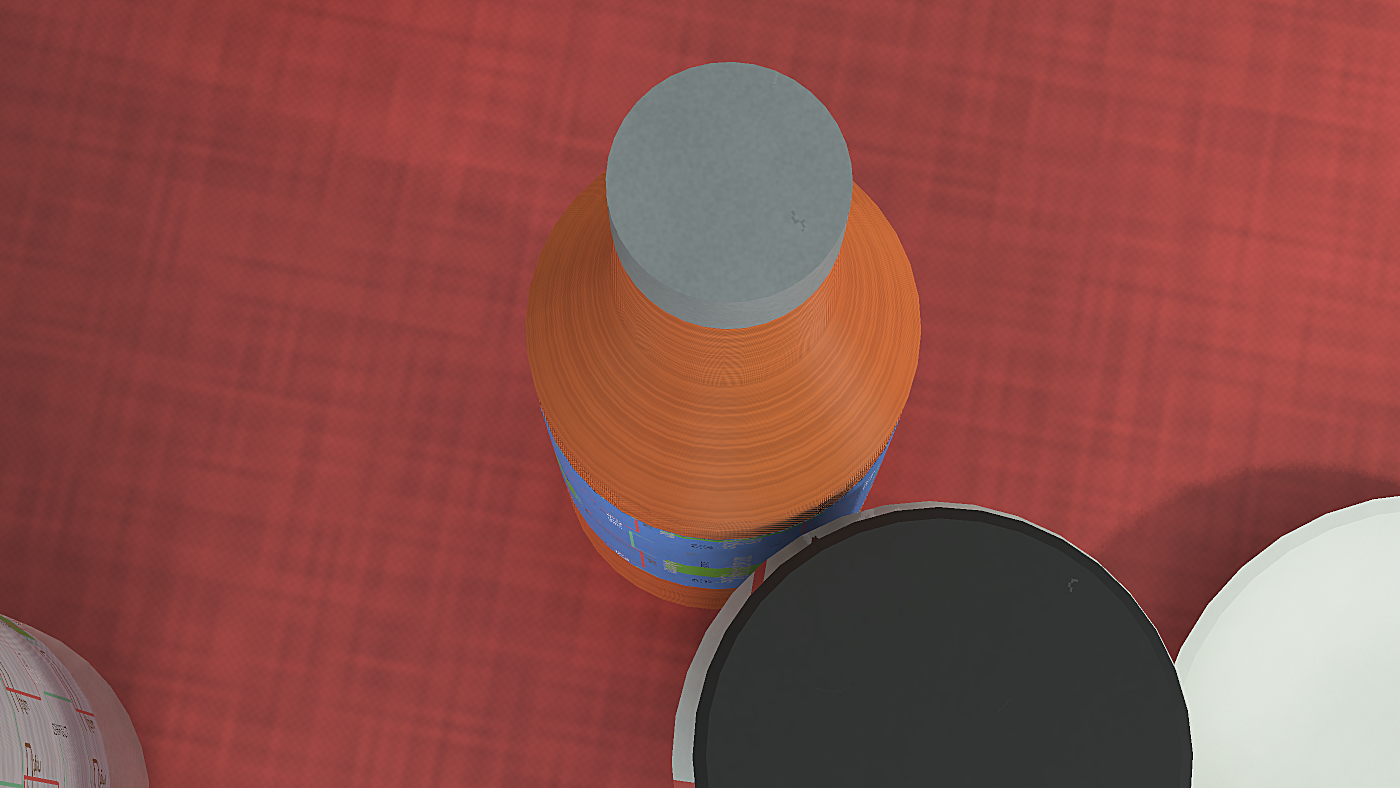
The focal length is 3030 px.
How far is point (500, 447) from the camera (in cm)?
59.6
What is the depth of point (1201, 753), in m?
0.574
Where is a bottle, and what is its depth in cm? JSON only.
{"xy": [720, 333], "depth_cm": 38.8}
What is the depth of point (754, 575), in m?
0.476
